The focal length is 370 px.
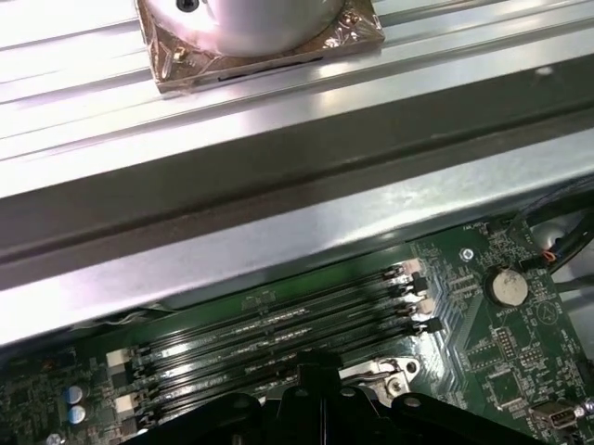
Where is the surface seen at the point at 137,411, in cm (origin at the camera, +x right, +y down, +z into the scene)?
(-7.3, 8.5, 16.7)

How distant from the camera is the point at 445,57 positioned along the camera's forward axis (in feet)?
0.86

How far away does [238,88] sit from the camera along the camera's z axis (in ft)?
0.82

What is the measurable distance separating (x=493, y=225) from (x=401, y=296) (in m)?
0.07

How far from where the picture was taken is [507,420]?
0.629ft

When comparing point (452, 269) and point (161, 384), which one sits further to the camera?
point (452, 269)

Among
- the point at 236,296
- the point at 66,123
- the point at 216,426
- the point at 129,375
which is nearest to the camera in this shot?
the point at 216,426

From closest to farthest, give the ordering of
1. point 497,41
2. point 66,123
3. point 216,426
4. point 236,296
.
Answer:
point 216,426 → point 236,296 → point 66,123 → point 497,41

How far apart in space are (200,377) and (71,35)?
9.65 inches

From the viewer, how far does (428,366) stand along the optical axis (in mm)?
194

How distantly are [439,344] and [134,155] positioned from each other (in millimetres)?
215

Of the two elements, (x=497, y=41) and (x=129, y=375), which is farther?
(x=497, y=41)

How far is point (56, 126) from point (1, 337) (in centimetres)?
16.1

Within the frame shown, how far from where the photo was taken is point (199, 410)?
0.10 meters

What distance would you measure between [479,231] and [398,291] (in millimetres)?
64

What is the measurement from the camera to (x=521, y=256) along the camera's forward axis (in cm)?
21.2

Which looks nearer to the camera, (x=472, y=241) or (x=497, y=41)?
(x=472, y=241)

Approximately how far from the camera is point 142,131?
239 mm

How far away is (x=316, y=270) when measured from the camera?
0.20m

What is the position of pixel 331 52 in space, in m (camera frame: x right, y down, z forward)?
(0.024, -0.122, 0.254)

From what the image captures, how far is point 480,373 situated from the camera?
7.70 inches

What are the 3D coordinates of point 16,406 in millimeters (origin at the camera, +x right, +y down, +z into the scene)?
(-138, 88, 178)

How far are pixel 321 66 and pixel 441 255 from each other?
15.3 cm
